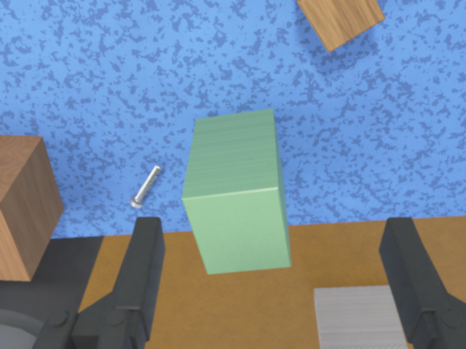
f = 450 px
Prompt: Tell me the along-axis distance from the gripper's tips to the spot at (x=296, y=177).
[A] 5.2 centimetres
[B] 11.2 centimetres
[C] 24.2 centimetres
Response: [B] 11.2 centimetres

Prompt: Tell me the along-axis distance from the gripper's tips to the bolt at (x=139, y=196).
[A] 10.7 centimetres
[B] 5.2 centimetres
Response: [A] 10.7 centimetres

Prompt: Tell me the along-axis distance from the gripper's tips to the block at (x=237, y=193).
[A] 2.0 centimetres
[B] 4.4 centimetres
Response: [B] 4.4 centimetres

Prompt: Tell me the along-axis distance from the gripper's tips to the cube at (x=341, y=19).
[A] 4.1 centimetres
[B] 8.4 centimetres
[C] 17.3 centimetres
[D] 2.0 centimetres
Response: [B] 8.4 centimetres

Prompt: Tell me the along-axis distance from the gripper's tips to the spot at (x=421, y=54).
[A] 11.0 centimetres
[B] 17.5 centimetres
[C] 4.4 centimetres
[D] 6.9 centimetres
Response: [A] 11.0 centimetres

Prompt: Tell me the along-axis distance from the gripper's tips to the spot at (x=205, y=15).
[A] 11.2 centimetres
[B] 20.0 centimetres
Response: [A] 11.2 centimetres

